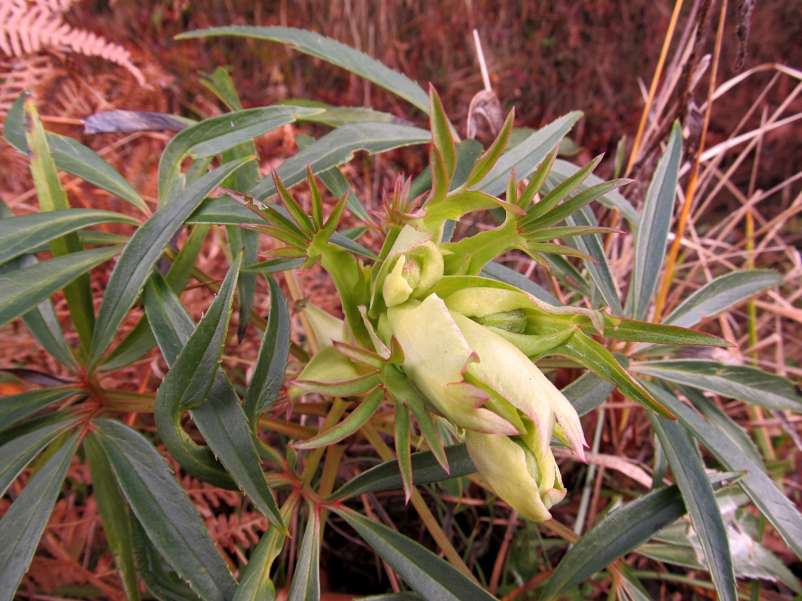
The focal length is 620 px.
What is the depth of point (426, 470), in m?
0.220
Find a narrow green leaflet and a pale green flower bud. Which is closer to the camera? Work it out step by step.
Narrow green leaflet: pixel (211, 413), depth ~ 20.0 cm
Pale green flower bud: pixel (516, 473), depth ~ 15.0 cm
Compare the depths: 15.0 < 20.0
Answer: pale green flower bud
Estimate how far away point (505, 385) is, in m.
0.148
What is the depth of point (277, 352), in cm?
21.6
